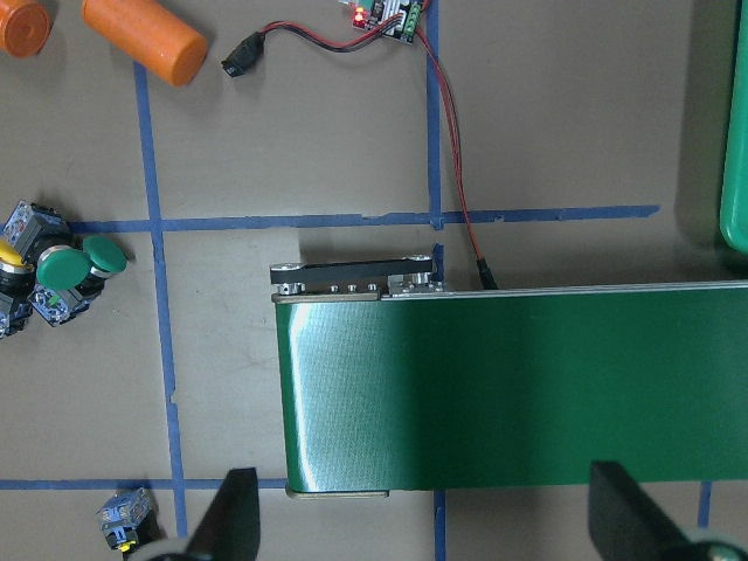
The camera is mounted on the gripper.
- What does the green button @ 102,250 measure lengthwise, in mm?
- It's 37 millimeters long.
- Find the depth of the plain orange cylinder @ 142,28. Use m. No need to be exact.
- Looks like 0.40 meters.
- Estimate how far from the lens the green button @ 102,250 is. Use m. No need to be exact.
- Its depth is about 0.45 meters.
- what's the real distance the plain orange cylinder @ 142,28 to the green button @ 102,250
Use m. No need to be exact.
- About 0.18 meters.
